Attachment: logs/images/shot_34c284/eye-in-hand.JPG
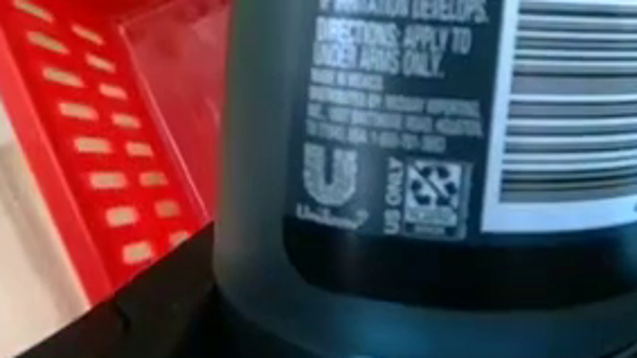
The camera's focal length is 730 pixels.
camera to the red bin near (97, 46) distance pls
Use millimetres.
154 millimeters
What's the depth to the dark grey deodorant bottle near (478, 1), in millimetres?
55 millimeters
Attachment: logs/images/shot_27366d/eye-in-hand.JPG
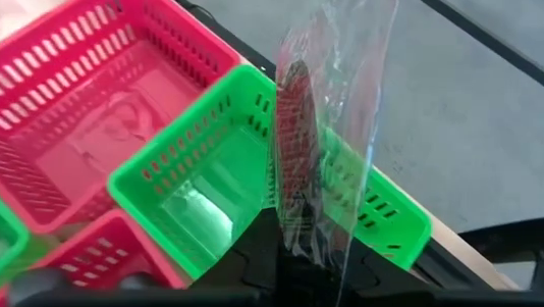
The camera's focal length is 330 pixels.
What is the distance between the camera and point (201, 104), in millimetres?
197 millimeters
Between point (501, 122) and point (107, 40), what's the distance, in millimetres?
1549 millimeters
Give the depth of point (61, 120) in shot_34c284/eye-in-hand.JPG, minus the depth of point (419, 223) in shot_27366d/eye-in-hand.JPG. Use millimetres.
-72 millimeters
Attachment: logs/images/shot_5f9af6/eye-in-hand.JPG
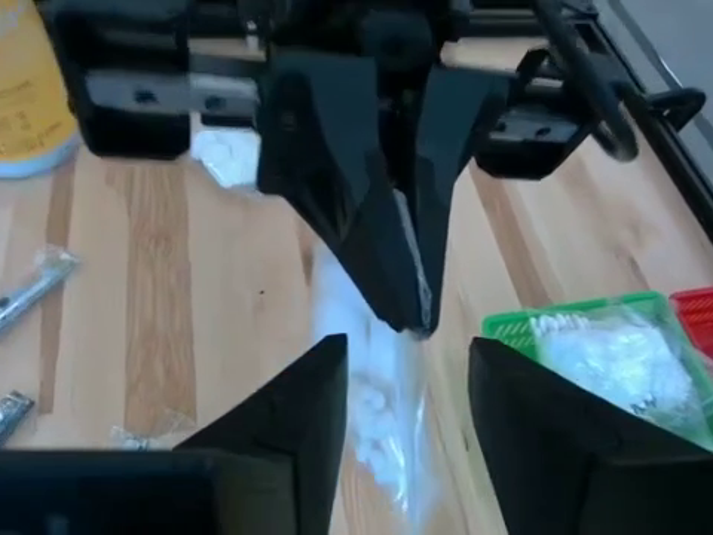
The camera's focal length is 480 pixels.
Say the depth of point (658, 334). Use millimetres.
294 millimeters
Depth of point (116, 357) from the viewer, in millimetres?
339 millimeters
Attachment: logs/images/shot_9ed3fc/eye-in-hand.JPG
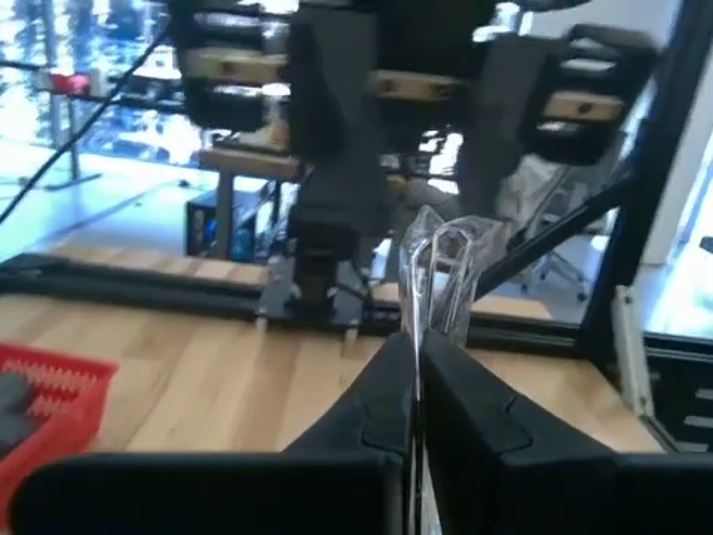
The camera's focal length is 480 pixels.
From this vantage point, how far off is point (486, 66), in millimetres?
166 millimeters
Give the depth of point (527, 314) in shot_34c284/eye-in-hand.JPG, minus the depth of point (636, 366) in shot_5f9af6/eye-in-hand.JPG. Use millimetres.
-236 millimeters
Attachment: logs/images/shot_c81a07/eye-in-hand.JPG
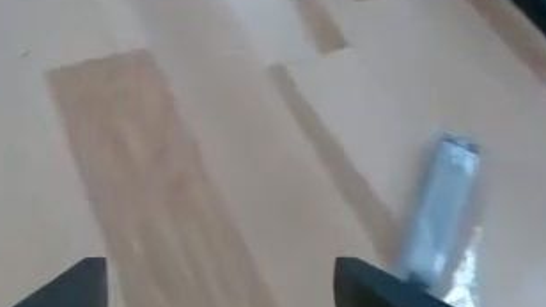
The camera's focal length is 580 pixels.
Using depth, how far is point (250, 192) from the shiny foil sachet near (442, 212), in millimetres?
70 millimeters
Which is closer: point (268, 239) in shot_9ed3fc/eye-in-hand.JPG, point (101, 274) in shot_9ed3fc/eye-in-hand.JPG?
point (101, 274) in shot_9ed3fc/eye-in-hand.JPG
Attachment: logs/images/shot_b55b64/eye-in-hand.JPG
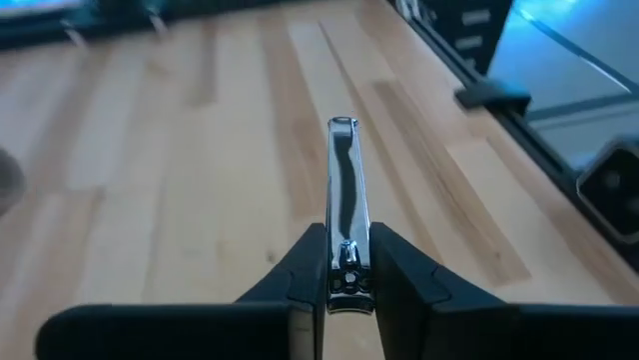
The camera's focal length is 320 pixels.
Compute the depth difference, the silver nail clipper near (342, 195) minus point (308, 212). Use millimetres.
-109 millimeters
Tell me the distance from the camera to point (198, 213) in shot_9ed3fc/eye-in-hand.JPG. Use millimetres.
2387 millimeters
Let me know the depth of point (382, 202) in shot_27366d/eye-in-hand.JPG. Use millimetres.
210 millimeters
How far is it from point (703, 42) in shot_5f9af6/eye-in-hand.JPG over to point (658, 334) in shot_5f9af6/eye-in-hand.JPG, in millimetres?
2835 millimeters
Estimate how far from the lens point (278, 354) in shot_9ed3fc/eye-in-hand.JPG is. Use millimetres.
527 millimeters
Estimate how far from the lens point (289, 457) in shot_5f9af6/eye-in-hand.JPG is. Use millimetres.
58 millimeters
